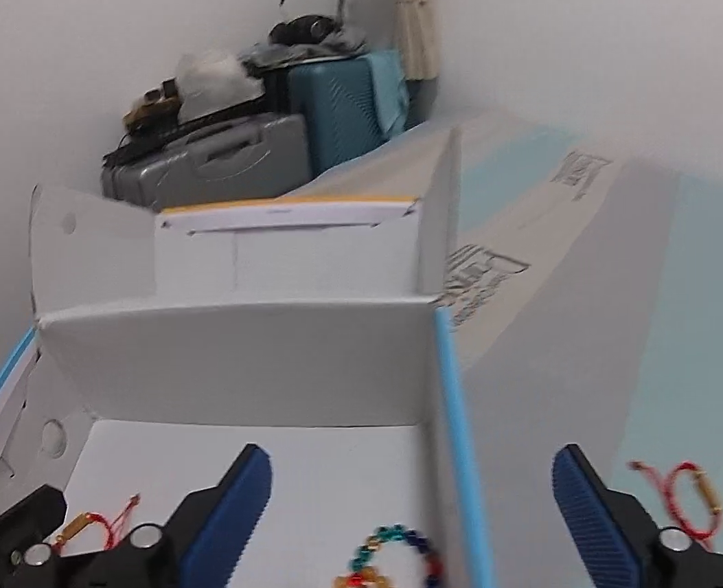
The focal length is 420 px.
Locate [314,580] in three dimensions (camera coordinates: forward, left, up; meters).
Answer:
(0.223, 0.036, -0.179)

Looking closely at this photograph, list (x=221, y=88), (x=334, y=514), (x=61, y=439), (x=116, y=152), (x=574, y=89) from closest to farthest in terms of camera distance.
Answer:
(x=334, y=514) → (x=61, y=439) → (x=116, y=152) → (x=221, y=88) → (x=574, y=89)

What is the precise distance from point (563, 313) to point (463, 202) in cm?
34.7

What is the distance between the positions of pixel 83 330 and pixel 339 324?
213 mm

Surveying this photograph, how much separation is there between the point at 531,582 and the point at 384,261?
37.0 cm

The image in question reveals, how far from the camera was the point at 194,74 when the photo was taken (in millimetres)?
773

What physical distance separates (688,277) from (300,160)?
2.766 feet

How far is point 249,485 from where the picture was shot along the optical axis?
9.4 cm

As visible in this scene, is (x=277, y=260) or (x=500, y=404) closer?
(x=500, y=404)

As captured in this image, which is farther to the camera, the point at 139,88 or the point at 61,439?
the point at 139,88

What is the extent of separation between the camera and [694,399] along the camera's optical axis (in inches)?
12.18

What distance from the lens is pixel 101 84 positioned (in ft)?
2.44

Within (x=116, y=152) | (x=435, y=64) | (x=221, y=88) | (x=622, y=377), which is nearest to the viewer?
(x=622, y=377)

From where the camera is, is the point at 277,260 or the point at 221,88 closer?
the point at 277,260

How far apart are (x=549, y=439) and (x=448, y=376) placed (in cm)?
15.1

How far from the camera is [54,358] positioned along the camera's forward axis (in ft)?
0.99

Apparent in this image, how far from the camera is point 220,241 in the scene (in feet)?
1.65

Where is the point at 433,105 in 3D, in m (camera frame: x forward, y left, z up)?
(1.277, -0.217, 0.623)

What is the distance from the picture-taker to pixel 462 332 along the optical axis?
0.43 m

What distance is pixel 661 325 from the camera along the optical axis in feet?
1.36

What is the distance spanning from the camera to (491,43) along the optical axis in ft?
3.46

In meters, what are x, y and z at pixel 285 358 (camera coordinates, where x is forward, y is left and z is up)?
(0.293, 0.054, -0.045)

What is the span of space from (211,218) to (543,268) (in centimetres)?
43.9
